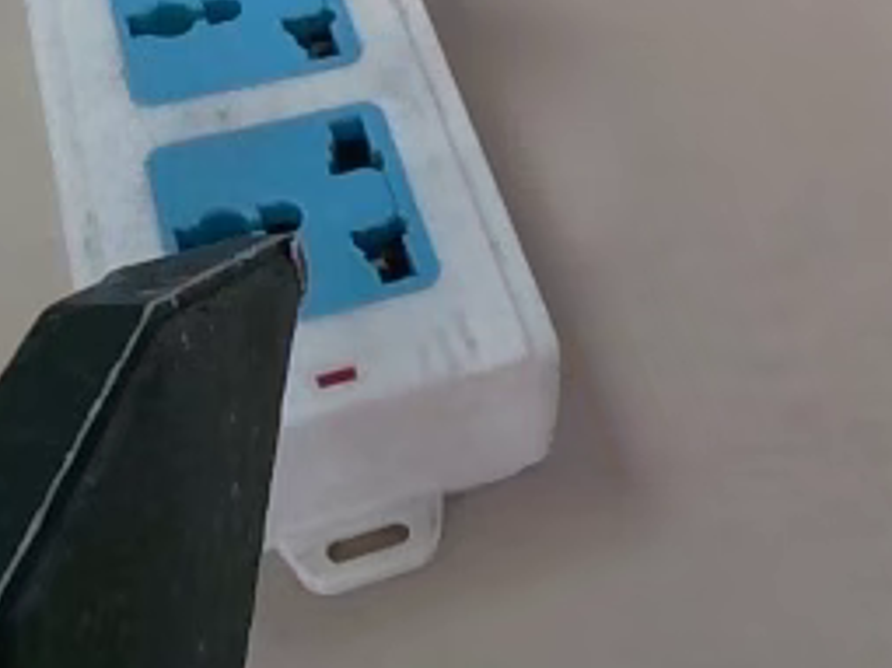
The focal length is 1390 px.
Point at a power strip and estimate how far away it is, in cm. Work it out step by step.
Pixel: (239, 68)
Edges: (56, 179), (433, 28)
Apparent size = sqrt((433 - 56)^2 + (179 - 28)^2) = 406 px
True size ≈ 5.9 cm
Distance from the camera = focal length * true size / apparent size = 1390 * 5.9 / 406 = 20.2 cm
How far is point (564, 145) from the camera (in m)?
0.247
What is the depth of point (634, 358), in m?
0.221
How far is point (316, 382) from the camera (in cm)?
17.6
